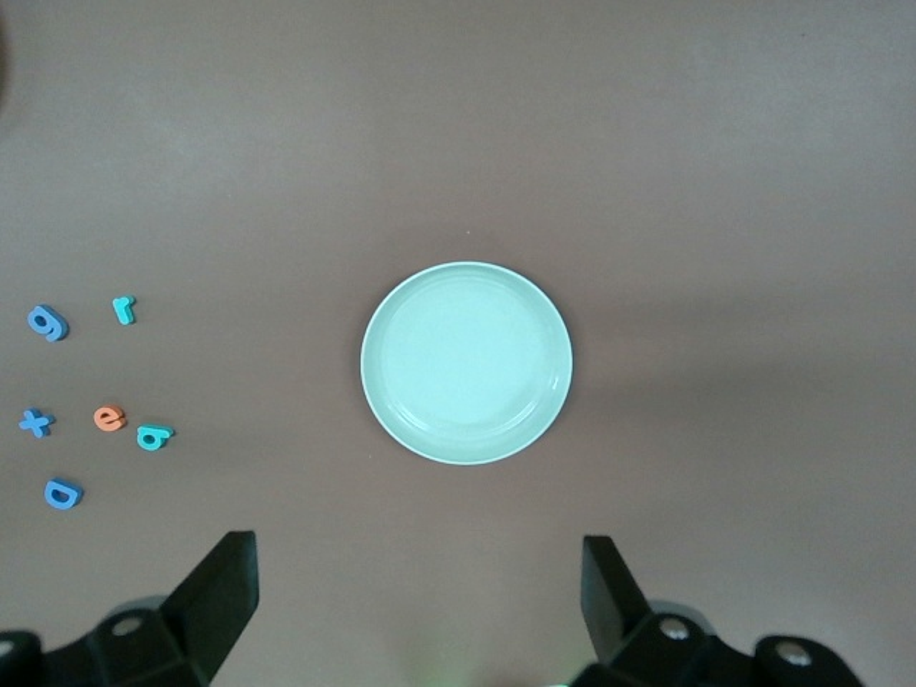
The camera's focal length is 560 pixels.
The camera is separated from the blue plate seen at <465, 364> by 54 cm.
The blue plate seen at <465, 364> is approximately 20 cm in width.
